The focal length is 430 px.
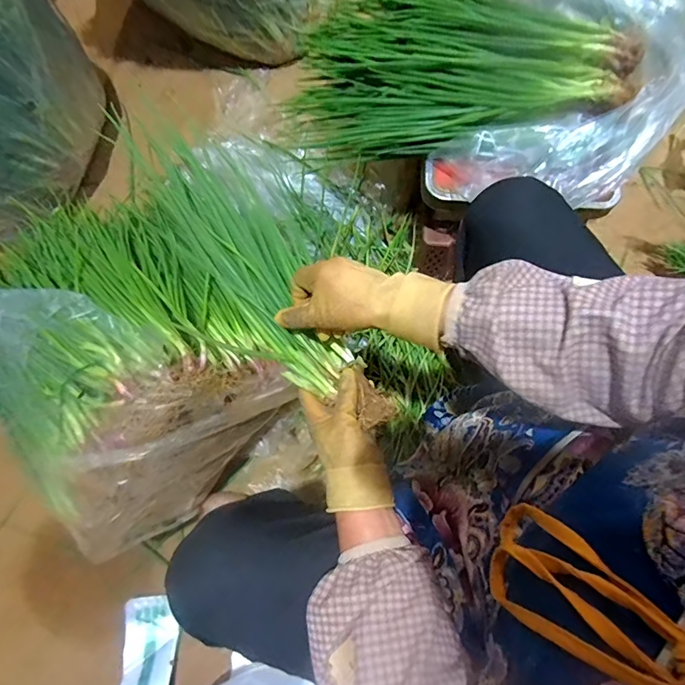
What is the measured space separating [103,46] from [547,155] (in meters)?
1.095

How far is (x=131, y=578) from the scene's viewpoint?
750 mm

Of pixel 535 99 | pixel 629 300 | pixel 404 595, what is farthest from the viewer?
pixel 535 99

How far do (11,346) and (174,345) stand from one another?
22.4 cm

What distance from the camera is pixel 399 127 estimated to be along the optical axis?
0.672m

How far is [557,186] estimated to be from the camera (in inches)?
21.98

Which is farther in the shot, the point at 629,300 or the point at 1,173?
the point at 1,173

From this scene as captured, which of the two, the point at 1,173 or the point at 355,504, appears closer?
the point at 355,504

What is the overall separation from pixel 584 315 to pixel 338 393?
0.734 ft

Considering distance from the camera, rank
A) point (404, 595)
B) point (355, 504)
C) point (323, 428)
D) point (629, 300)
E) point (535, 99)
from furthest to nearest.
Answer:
point (535, 99)
point (323, 428)
point (355, 504)
point (404, 595)
point (629, 300)

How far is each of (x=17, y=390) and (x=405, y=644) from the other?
56.3 centimetres

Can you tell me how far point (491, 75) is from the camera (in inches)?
25.18

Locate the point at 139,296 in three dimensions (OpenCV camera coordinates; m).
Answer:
(-0.278, -0.062, 0.606)

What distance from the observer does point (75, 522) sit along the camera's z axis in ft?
1.829

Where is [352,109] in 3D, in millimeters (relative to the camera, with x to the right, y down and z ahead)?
(17, -364, 689)

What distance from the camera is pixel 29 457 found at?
57.2cm

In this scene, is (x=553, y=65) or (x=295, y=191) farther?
(x=295, y=191)

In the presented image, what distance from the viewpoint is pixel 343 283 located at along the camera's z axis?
382mm

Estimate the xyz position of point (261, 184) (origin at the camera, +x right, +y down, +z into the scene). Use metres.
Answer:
(-0.157, -0.309, 0.866)

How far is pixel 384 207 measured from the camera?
2.762 ft

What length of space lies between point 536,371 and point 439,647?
0.704 feet

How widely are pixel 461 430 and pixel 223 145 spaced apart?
0.748 meters

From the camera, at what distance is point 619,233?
35.93 inches
